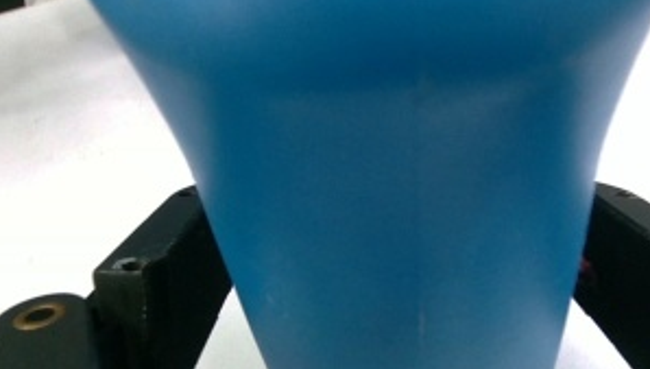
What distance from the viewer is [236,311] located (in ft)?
0.65

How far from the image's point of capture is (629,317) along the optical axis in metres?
0.08

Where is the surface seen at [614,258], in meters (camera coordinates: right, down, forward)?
(0.051, 0.013, 0.080)

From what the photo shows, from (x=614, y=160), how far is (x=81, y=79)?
379 mm

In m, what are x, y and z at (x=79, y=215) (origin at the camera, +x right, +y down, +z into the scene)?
(-0.130, 0.016, 0.260)

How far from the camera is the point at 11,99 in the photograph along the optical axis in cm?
37.6

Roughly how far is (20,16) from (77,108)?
262mm

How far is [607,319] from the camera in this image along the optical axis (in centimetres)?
8.3

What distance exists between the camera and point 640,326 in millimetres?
75

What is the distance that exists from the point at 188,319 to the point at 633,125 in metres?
0.26

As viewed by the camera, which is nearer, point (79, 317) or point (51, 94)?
point (79, 317)

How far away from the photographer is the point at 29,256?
24.2 cm

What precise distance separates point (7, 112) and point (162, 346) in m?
0.36

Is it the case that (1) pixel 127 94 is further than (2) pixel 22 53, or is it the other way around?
(2) pixel 22 53

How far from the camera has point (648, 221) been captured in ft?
0.25

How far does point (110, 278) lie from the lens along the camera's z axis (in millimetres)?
67

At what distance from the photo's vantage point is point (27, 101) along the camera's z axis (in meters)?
0.37

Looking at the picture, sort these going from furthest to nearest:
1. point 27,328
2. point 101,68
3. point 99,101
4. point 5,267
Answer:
point 101,68
point 99,101
point 5,267
point 27,328

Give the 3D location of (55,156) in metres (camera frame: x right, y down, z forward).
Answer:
(-0.168, -0.018, 0.306)

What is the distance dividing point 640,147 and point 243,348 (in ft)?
0.71

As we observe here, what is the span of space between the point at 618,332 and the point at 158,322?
76 mm

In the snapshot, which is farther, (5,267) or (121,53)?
(121,53)

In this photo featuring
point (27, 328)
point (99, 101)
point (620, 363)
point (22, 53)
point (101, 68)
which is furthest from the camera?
point (22, 53)
